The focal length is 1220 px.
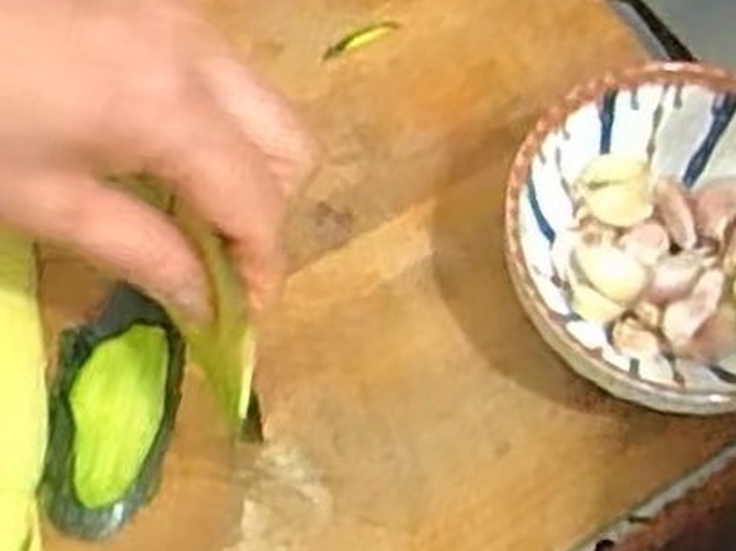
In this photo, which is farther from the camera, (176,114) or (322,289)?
(322,289)

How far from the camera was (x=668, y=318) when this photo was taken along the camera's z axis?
0.404m

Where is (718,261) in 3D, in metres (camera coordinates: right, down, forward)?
(0.118, -0.005, 0.412)

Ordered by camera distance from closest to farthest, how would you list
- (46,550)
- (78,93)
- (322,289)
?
(78,93), (46,550), (322,289)

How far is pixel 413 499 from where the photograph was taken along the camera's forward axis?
397mm

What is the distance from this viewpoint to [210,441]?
403 mm

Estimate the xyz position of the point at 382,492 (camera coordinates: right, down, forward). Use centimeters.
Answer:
(0.5, 7.1, 39.8)

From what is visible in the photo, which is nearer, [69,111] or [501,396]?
[69,111]

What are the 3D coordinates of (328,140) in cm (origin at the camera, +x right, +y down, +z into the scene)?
(-1.5, -5.0, 44.8)

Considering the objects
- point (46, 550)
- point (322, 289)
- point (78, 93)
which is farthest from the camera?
point (322, 289)

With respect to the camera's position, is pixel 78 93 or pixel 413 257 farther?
pixel 413 257

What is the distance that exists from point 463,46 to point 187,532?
209 mm

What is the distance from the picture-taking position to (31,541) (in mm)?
376

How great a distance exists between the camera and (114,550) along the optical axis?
38.7cm

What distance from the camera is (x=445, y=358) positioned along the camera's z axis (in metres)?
0.417

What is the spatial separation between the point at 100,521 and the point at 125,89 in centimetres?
16.2

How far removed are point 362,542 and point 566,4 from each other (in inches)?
8.80

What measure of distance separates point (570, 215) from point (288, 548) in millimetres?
147

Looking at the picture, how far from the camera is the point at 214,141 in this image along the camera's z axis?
11.43 inches

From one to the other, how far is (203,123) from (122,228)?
1.49 inches

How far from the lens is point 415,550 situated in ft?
1.282

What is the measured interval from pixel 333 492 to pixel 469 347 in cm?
6.9

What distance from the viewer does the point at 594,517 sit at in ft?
1.317
